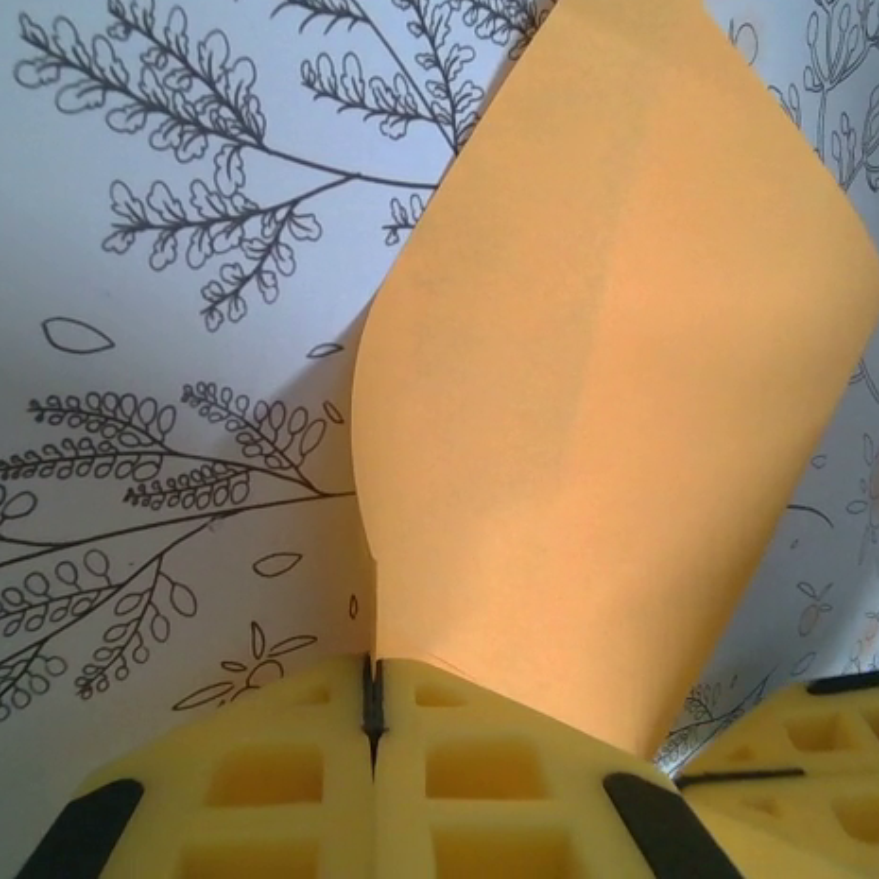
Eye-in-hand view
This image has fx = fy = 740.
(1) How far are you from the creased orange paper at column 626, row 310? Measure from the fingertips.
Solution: 2.6 inches.
